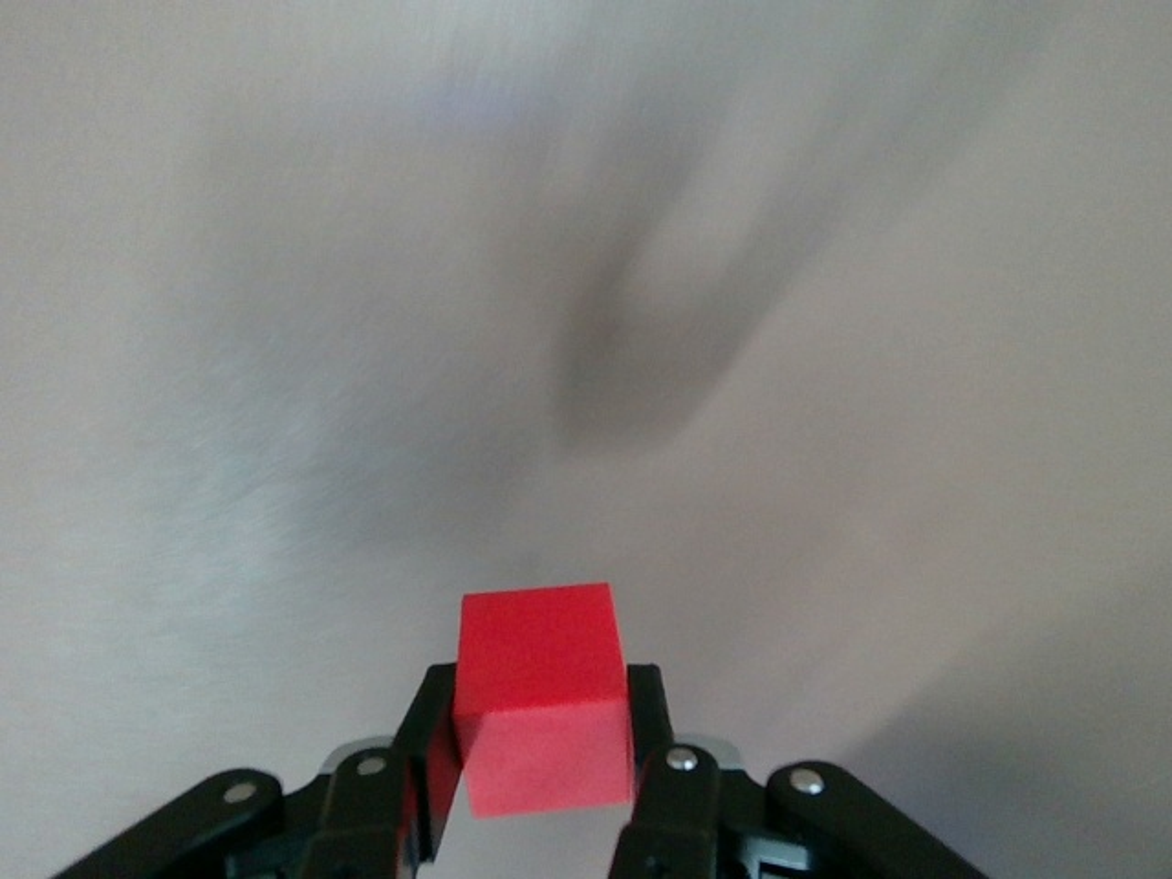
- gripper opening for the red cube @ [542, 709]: 0.034 meters
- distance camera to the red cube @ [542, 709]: 0.140 meters
